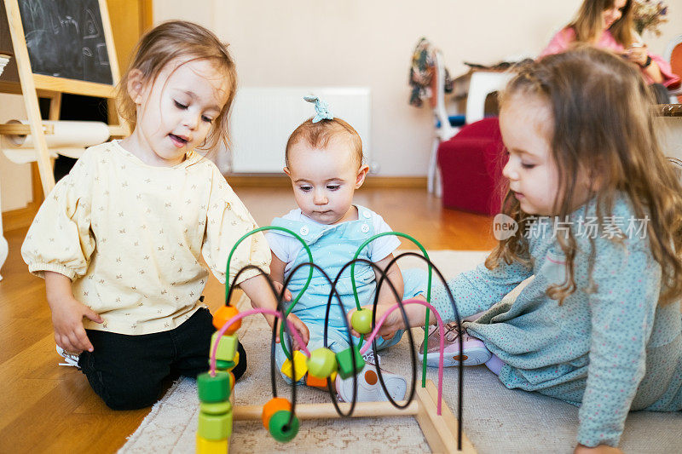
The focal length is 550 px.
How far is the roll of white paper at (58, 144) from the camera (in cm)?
197.2
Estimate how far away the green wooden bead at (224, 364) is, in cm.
65.7
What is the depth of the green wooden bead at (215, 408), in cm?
63.1
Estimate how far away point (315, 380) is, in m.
0.967
